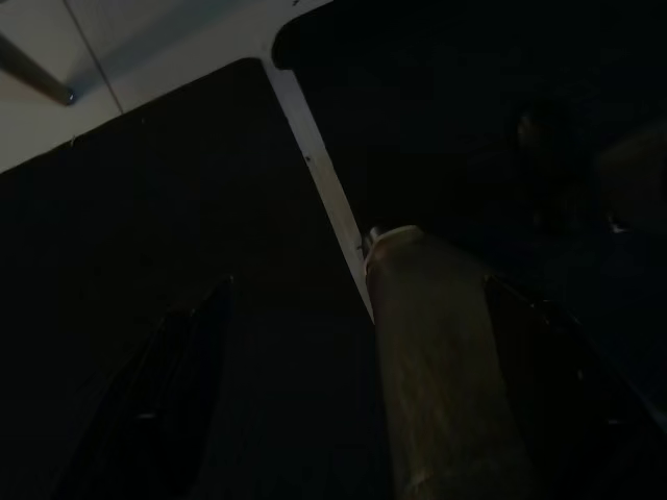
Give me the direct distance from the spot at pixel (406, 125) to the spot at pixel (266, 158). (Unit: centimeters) About 19.3 cm.
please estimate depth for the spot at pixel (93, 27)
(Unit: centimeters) About 54.6 cm.
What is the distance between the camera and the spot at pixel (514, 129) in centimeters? About 55.6 cm.
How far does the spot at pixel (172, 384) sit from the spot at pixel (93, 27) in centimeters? About 64.2 cm.
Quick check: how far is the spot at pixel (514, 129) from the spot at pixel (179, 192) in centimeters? About 45.7 cm.
